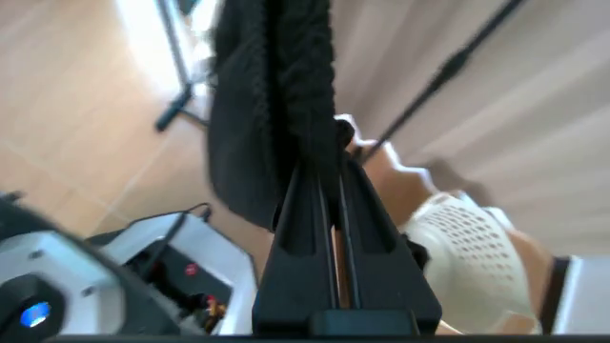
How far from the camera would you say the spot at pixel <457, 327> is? approx. 99.8 centimeters
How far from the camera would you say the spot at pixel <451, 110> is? approx. 90.3 centimeters
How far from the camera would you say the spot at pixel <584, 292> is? approx. 108.7 centimeters
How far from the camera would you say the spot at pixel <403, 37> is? approx. 78.8 centimeters
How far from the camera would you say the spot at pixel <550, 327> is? approx. 112.0 centimeters
